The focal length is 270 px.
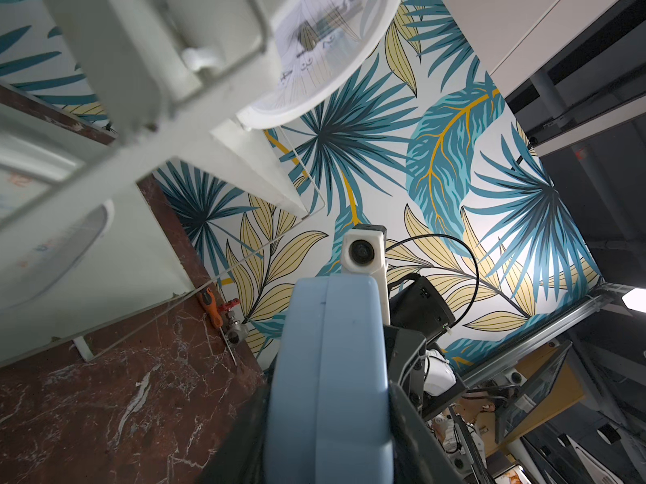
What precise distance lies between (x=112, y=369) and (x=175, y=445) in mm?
139

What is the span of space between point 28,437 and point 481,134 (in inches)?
38.70

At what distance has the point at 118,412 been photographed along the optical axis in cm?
35.3

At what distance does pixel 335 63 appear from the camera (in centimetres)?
14.4

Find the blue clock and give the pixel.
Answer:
[328, 376]

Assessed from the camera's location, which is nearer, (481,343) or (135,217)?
(135,217)

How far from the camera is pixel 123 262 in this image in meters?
0.26

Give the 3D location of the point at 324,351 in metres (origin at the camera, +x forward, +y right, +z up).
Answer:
(0.094, 0.000, -0.035)

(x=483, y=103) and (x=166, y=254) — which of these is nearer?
(x=166, y=254)

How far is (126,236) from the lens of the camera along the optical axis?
0.29 meters

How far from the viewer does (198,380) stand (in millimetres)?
510

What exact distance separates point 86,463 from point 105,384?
0.08m

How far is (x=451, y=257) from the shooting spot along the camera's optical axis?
0.76m

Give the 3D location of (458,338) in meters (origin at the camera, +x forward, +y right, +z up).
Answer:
(0.769, 0.385, -0.257)

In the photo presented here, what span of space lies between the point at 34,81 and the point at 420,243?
897 millimetres

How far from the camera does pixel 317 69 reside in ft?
0.48

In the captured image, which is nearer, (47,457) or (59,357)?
(47,457)

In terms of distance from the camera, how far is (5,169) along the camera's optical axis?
110 mm
